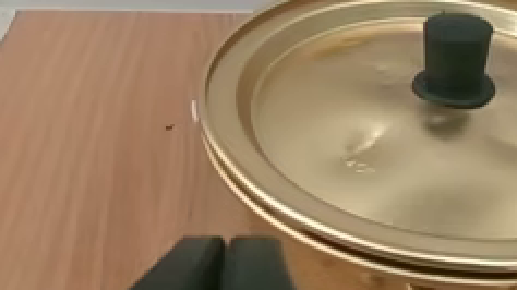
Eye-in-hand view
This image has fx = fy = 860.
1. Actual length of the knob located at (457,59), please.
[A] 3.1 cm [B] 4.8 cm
A
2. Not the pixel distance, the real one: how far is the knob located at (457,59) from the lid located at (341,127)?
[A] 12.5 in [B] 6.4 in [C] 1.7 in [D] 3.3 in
C
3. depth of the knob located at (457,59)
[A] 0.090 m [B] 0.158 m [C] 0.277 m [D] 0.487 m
C
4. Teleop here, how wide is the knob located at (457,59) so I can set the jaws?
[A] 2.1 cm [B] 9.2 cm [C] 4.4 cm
A
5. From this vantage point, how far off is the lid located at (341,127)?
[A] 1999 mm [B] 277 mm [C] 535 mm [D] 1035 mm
B
